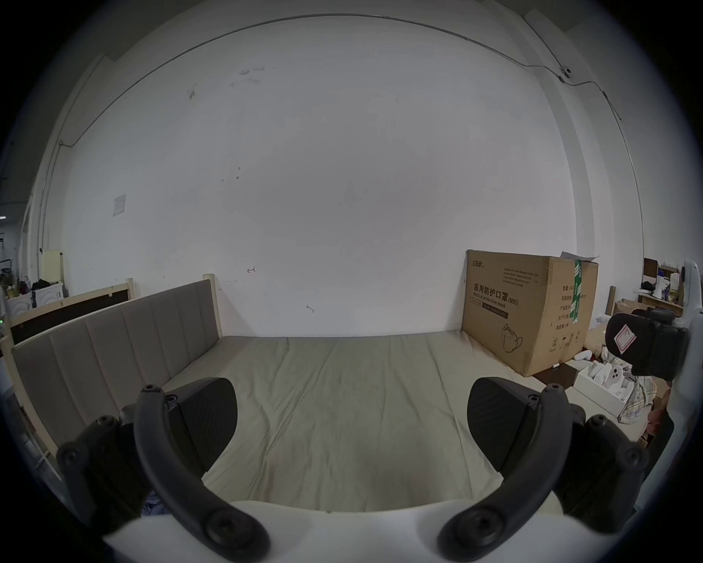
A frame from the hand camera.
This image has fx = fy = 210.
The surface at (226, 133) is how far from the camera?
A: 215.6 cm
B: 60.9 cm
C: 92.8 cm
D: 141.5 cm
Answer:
C
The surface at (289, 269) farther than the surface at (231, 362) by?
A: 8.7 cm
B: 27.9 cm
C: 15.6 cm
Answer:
B
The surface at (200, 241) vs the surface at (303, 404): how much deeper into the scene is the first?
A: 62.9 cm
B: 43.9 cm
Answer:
B
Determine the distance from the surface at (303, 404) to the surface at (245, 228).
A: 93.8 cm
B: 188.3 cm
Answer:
A
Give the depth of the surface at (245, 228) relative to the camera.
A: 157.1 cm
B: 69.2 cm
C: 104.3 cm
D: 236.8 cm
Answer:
C
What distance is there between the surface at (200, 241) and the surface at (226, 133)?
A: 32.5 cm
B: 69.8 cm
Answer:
B
